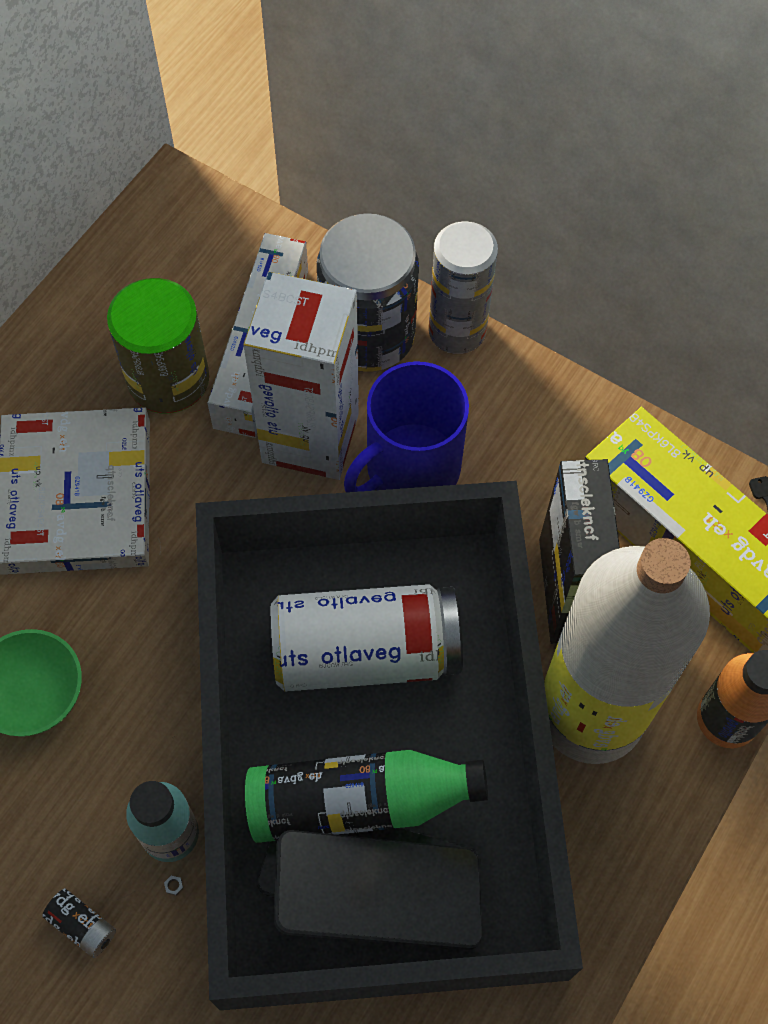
Between the spot at 637,637 and the box located at 575,534, the more distant from the lens is the box located at 575,534.
The bottle located at 357,793 sits 101.7 cm from the camera.
The spot at 418,864 sits 103.8 cm from the camera.
Between the spot at 78,92 and the spot at 378,990, the object deeper in the scene is the spot at 78,92.
Going straight from the bottle located at 357,793 to the box located at 575,534 covers 24.9 cm.
Comparing the spot at 620,635 with the spot at 295,564, the object at greater depth is the spot at 295,564.
The image puts the spot at 488,287 at a depth of 118.2 cm.
